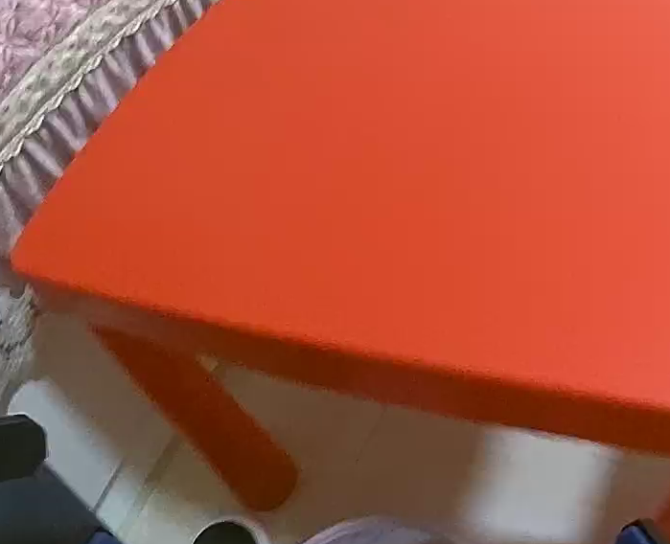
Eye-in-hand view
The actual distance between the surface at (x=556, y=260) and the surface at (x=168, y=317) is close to 197 mm.
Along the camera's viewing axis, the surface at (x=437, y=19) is 424 mm out.
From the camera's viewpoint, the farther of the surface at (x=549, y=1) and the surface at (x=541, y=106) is the surface at (x=549, y=1).
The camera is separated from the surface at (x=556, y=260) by 256 mm.
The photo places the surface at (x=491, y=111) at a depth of 335 mm.
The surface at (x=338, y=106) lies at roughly 373 mm from the camera.
